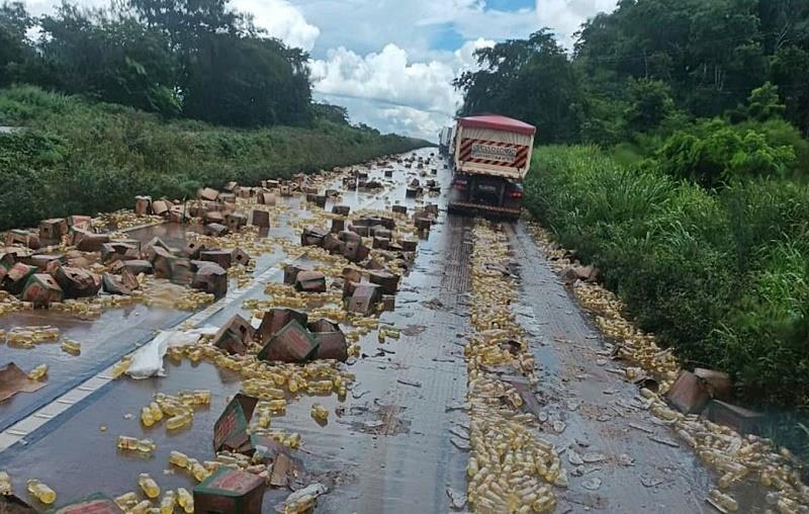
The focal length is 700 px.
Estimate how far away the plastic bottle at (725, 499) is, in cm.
462.5
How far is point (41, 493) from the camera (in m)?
3.812
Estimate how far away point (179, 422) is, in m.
4.902
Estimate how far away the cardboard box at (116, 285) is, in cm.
790.6
